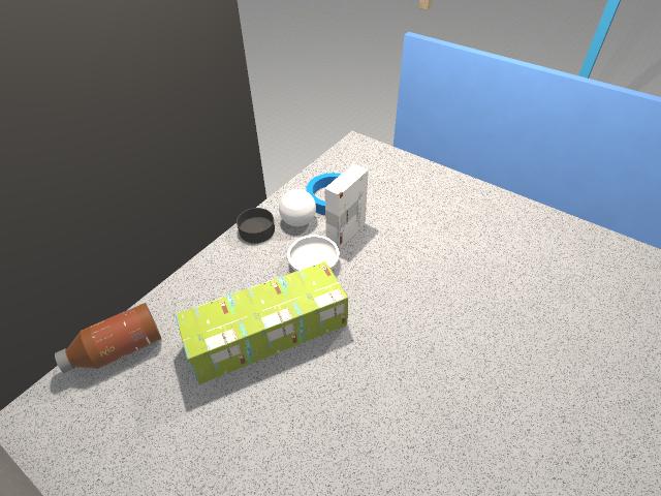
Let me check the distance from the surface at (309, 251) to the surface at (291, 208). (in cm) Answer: 8.1
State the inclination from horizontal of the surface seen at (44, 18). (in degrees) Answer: 90
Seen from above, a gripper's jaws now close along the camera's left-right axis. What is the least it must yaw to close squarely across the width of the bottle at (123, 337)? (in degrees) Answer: 59
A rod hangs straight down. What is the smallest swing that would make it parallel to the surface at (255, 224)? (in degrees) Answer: 90
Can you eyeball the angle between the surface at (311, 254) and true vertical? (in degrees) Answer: 90
